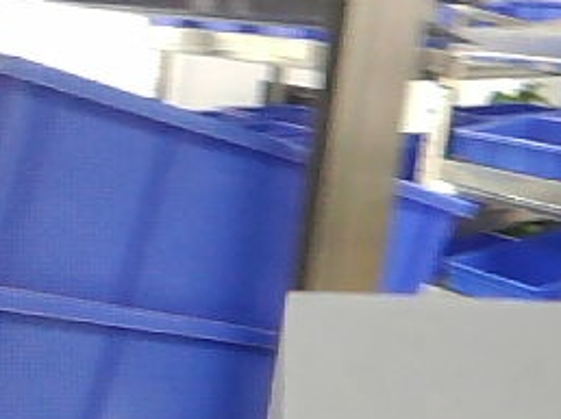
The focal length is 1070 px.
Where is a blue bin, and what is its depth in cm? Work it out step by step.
Pixel: (31, 176)
Endpoints: (61, 293), (98, 86)
Span in the image = √((98 − 61)² + (293 − 86)²) = 210 px
Physical span ≈ 15.5 cm
Distance = focal length × physical span / span in the image = 1070 × 15.5 / 210 = 79.0 cm
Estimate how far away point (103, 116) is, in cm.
77.7
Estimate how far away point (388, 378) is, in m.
0.117
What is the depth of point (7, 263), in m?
0.765
